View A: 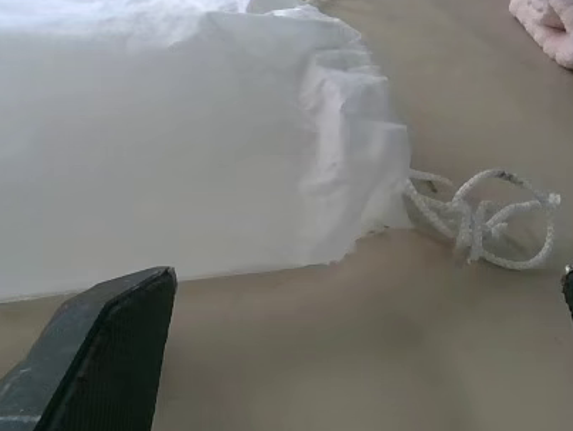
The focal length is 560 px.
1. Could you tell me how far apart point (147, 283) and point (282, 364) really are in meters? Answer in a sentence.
My estimate is 0.06 m.
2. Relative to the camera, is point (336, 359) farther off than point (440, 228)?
No
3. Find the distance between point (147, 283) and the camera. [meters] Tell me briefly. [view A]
About 0.09 m from the camera.
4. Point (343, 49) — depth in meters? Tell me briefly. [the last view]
Approximately 0.15 m.
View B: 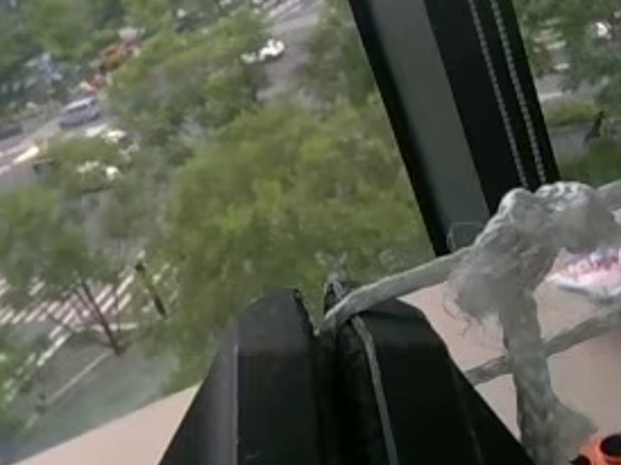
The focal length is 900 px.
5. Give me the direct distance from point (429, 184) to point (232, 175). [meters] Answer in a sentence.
I get 0.22 m.
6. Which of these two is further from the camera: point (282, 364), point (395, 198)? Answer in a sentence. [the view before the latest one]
Point (395, 198) is further.
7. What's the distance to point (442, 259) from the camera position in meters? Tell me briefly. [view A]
Close to 0.17 m.
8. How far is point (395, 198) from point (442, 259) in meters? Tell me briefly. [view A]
Just about 0.03 m.
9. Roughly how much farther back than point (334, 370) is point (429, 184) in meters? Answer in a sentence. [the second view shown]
It's 0.88 m deeper.
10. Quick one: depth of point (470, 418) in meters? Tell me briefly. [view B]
Roughly 0.07 m.
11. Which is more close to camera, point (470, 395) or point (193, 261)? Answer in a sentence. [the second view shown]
Point (470, 395) is closest.
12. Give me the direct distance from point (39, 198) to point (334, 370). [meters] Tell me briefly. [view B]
Around 0.91 m, point to point.
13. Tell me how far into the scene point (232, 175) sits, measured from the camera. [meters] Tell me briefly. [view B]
About 1.00 m.
